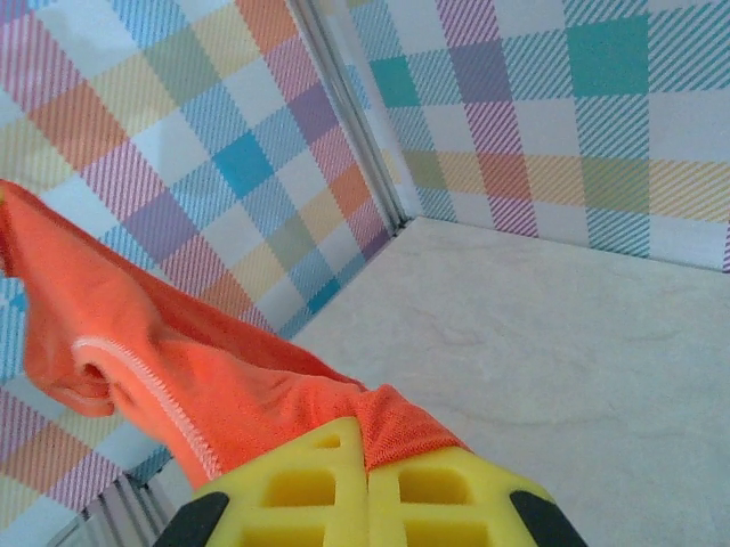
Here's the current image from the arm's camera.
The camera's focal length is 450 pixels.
real distance the surface at (422, 473) to the surface at (643, 119) (inches) ... 24.2
the surface at (422, 473) distance from lens (inches) ... 2.8
lens-to-surface at (222, 284) distance (inches) ... 31.3
the surface at (643, 119)-to-surface at (340, 276) depth gap (inches) ... 17.3
deeper of the surface at (712, 278) and the surface at (384, 328) ... surface at (384, 328)
sensor-to-surface at (517, 459) distance (inches) ... 20.4
